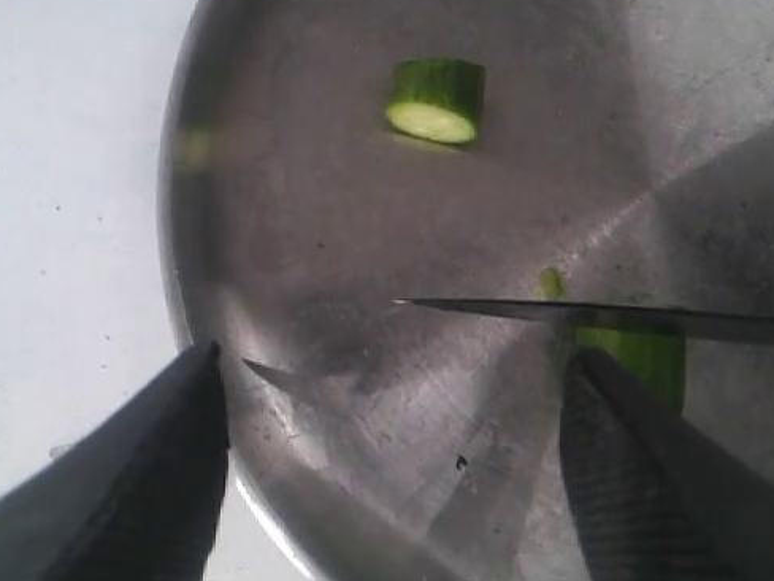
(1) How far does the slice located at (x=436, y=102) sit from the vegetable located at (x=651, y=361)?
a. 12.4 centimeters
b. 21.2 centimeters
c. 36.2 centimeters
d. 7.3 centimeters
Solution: d
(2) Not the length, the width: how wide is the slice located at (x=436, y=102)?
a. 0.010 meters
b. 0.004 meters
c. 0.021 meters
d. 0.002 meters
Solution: c
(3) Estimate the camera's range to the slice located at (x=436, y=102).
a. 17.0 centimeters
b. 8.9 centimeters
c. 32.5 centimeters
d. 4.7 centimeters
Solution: a
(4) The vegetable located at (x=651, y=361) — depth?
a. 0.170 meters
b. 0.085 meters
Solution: a
